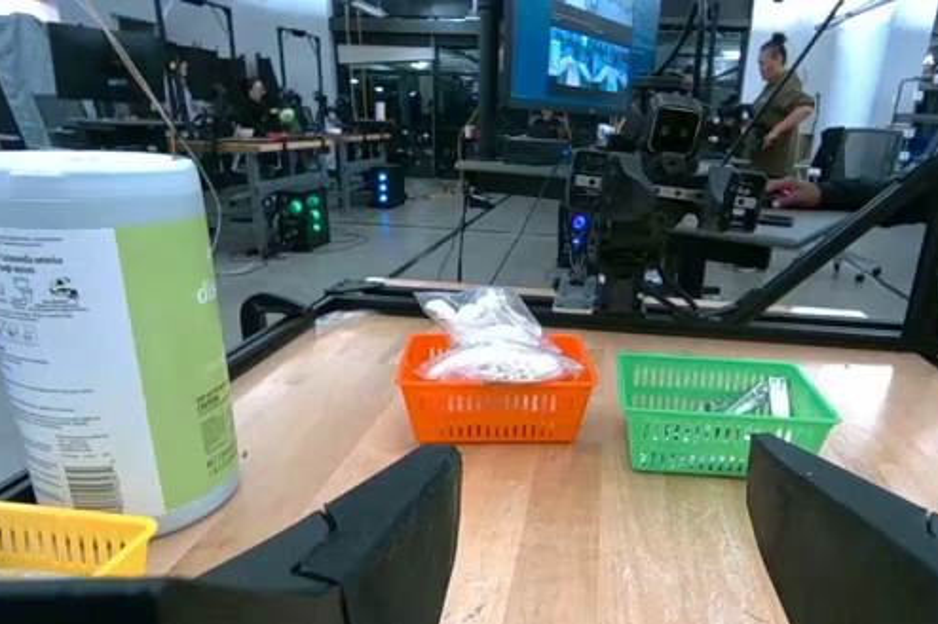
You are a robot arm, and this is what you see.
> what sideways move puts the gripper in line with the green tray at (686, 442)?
89 mm to the right
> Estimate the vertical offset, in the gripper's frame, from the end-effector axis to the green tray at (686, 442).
160 mm down
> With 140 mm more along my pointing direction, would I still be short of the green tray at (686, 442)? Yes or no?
yes
